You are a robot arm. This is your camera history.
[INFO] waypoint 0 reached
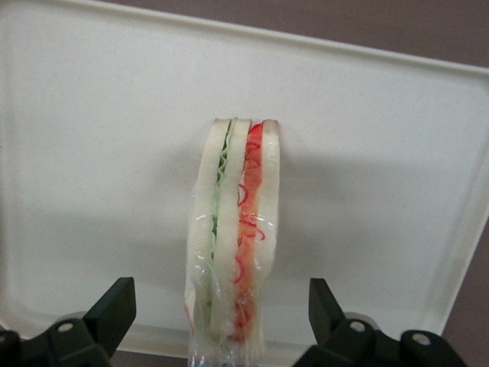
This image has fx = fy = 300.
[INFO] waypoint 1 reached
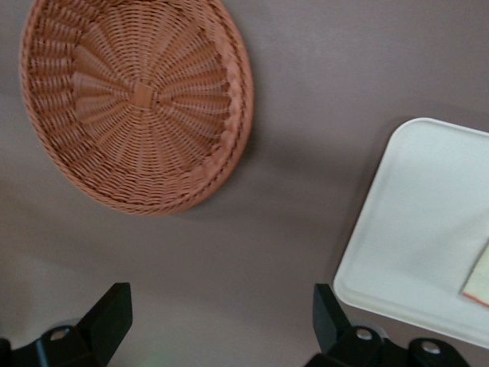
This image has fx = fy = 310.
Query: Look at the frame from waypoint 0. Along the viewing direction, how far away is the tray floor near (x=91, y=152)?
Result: About 218 mm
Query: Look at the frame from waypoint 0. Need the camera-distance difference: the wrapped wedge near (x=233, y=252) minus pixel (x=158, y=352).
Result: About -115 mm
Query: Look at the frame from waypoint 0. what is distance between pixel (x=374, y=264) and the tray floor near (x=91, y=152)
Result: About 238 mm
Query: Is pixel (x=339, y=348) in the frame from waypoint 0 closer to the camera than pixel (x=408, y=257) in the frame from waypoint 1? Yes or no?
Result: Yes
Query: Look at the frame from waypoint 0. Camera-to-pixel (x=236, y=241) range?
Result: About 149 mm
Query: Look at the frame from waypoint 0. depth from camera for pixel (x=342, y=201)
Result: About 228 mm
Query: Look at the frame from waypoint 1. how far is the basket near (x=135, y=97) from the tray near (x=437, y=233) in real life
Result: About 423 mm
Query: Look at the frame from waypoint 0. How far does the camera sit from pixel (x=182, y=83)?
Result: About 205 mm
